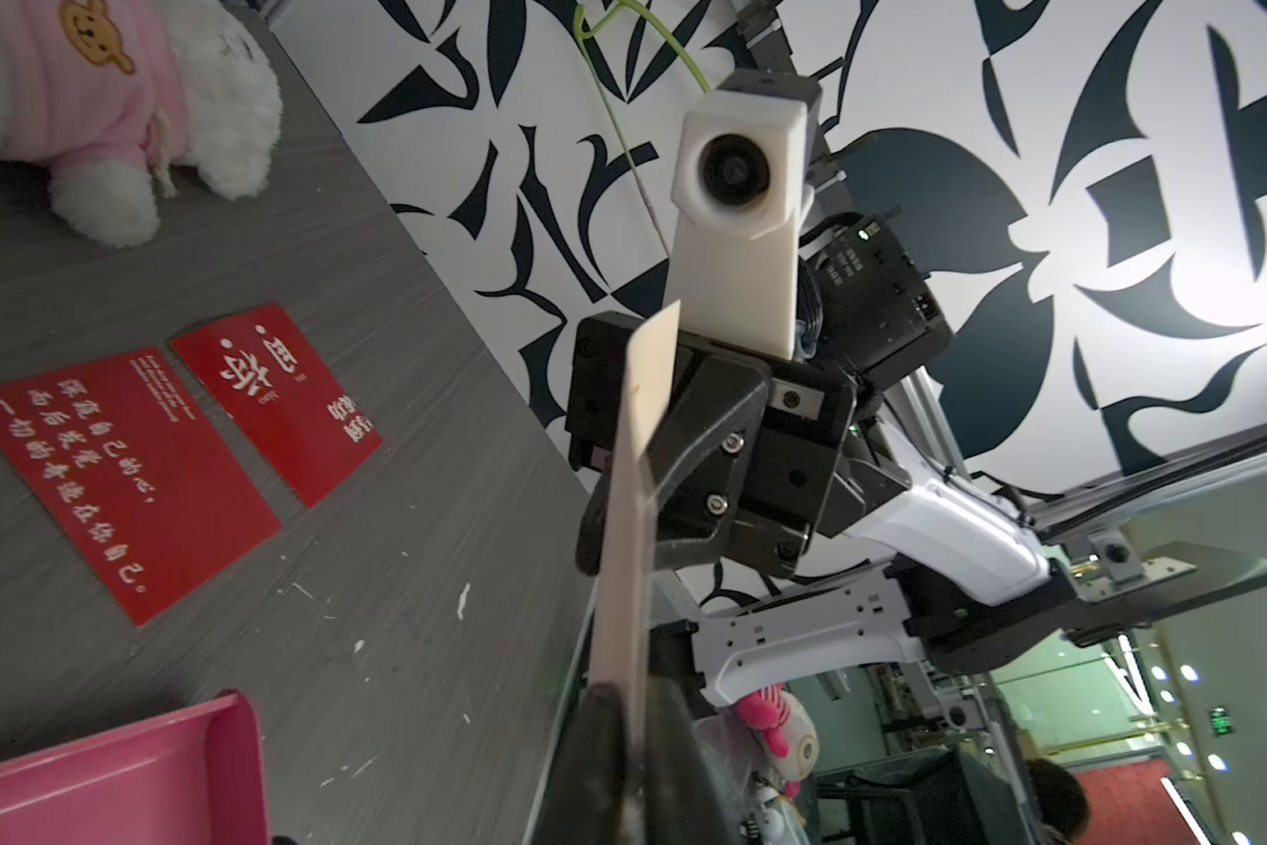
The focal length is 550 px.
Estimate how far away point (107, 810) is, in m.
0.27
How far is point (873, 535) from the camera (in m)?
0.36
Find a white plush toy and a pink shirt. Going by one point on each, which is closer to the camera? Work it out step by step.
White plush toy: at (7, 48), depth ≈ 29.7 cm
Pink shirt: at (94, 71), depth ≈ 33.1 cm
Compare the depths: 29.7 < 33.1
Closer: white plush toy
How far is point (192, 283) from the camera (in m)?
0.41
